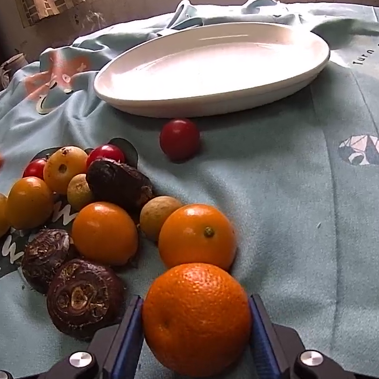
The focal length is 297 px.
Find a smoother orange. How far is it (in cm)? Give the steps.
Pixel: (198, 235)
Edge pixels: (158, 234), (236, 238)
Apparent span = √((236 − 158)² + (238 − 234)²) = 78 px
Actual span ≈ 3.6 cm
Depth = focal length × actual span ÷ apparent span = 297 × 3.6 ÷ 78 = 13.7 cm
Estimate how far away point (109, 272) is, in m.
0.143
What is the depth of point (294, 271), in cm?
13.6
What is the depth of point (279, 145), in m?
0.199
